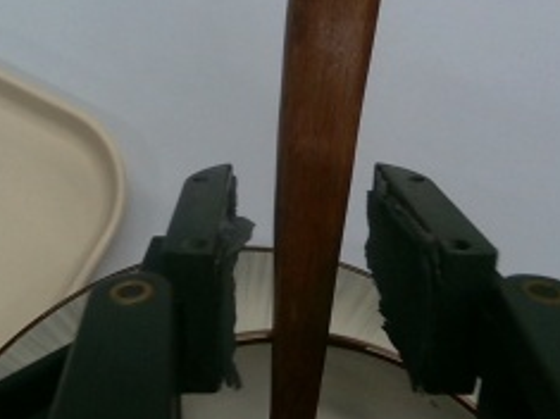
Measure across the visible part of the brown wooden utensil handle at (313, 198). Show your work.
Real span ≈ 1.1 cm
Edge pixels: (276, 194), (347, 203)
Span in pixels = √((347 − 276)² + (203 − 194)²) = 72 px
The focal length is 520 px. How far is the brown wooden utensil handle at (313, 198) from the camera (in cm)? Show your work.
Depth = focal length × real span ÷ span in pixels = 520 × 1.1 ÷ 72 = 7.9 cm
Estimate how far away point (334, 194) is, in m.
0.08
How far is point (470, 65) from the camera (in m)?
0.23
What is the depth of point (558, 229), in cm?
20.6
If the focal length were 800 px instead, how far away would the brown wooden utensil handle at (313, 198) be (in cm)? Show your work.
Depth = focal length × real span ÷ span in pixels = 800 × 1.1 ÷ 72 = 12.2 cm
